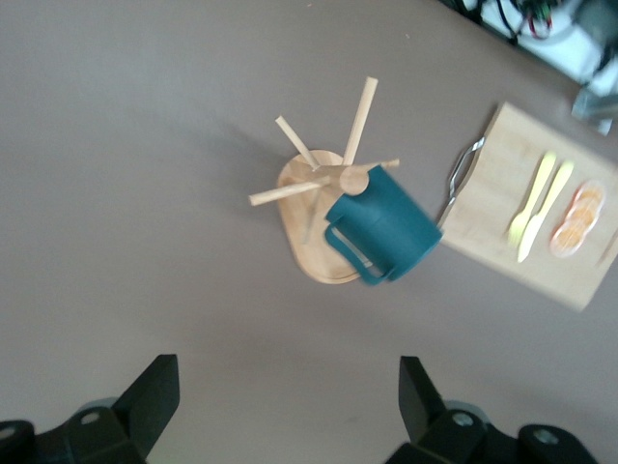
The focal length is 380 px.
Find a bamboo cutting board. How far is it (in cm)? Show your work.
Pixel: (494, 190)
Edges: (509, 276), (576, 144)
Size in pixels = sqrt((576 - 509)**2 + (276 - 144)**2) = 148 px
True size ~ 24.5 cm
Depth = focal length * true size / size in pixels = 380 * 24.5 / 148 = 62.9 cm
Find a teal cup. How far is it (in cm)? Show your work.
Pixel: (380, 231)
Edges: (345, 194), (413, 266)
Size in pixels = sqrt((413 - 345)**2 + (266 - 194)**2) = 99 px
True size ~ 9.0 cm
Depth = focal length * true size / size in pixels = 380 * 9.0 / 99 = 34.5 cm
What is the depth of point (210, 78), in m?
0.55
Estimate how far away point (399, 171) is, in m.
0.60
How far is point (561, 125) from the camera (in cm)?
62.3
